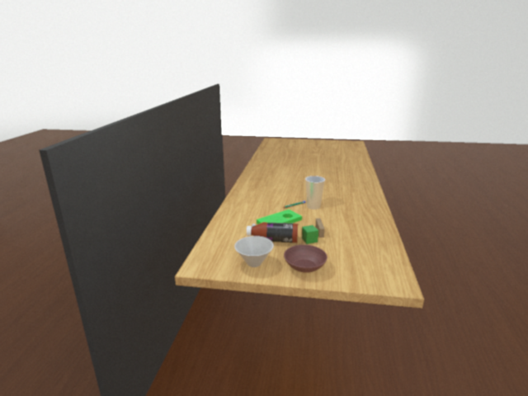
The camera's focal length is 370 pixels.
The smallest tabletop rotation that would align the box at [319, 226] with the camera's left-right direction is 88 deg.
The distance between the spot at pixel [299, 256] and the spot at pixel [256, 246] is 0.124 m.
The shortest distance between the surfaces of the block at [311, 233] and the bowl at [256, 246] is 0.134 m.
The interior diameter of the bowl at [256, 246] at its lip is 0.100 m.
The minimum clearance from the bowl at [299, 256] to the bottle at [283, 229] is 0.049 m.
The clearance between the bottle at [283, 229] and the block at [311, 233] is 0.012 m.
